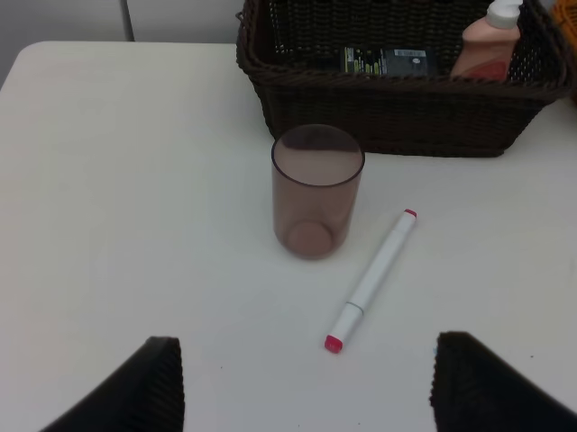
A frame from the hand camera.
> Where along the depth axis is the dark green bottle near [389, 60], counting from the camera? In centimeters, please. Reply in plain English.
By my estimate, the dark green bottle near [389, 60] is 56.2 centimeters from the camera.
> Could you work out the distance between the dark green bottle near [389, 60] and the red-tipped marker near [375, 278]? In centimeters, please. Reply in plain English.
The distance from the dark green bottle near [389, 60] to the red-tipped marker near [375, 278] is 24.7 centimeters.
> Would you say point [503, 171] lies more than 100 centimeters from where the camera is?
No
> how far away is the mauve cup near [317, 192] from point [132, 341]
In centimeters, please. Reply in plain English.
The segment joining point [132, 341] and the mauve cup near [317, 192] has a length of 17.5 centimeters.
